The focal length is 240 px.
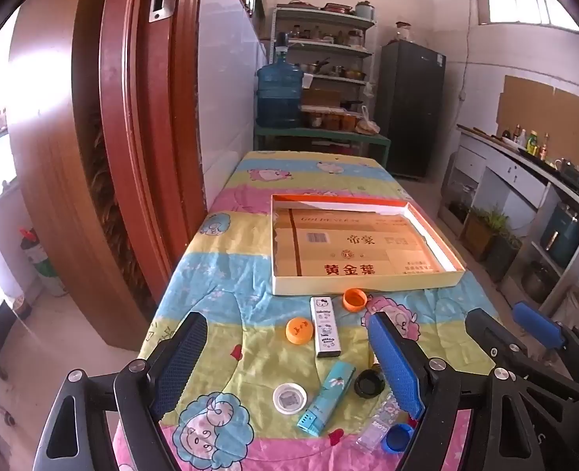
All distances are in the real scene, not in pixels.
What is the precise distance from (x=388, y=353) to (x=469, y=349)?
25.6 centimetres

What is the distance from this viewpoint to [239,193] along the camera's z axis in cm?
53.6

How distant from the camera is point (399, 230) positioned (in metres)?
0.439

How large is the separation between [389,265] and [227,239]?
10.35 inches

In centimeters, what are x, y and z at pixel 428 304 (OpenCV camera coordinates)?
(19.6, 9.4, 29.1)

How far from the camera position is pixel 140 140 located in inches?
11.52

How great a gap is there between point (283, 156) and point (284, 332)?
678 mm

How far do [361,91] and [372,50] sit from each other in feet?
1.589

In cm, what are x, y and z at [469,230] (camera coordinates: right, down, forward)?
(118.1, -5.4, 127.9)

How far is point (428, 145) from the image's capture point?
7.049 ft

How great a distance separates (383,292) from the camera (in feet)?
1.012

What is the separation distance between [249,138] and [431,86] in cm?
201.4

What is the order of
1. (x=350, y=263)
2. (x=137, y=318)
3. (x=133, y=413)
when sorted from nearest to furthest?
(x=133, y=413) < (x=350, y=263) < (x=137, y=318)

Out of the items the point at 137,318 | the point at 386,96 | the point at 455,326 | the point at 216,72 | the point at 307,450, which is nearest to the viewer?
the point at 307,450

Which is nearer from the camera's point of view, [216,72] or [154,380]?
[154,380]

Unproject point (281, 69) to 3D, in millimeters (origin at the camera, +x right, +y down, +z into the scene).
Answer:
(-46, -906, 1101)

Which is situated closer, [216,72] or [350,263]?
[350,263]

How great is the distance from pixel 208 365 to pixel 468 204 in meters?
1.805

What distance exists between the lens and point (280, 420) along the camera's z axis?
0.561 ft

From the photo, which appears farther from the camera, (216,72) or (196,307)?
(216,72)

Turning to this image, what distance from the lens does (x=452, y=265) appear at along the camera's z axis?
337 mm

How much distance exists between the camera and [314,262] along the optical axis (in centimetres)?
35.1

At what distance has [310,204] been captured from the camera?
1.574ft
